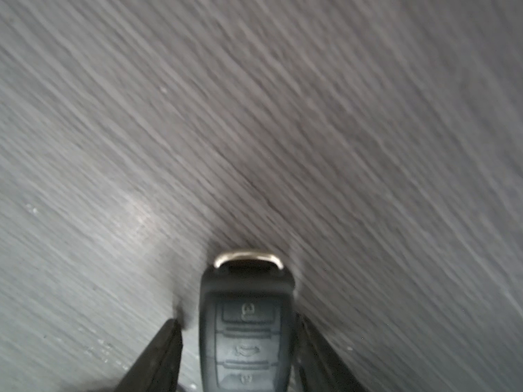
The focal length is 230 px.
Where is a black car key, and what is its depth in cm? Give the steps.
Pixel: (247, 287)
Edges: (199, 332), (292, 335)
Size in the image = √((292 - 199)² + (335 - 332)²) = 93 px
True size ≈ 3.0 cm
Depth = focal length · true size / size in the image = 230 · 3.0 / 93 = 7.4 cm
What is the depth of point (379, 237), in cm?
7.8
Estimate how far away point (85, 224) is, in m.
0.083
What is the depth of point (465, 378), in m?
0.097
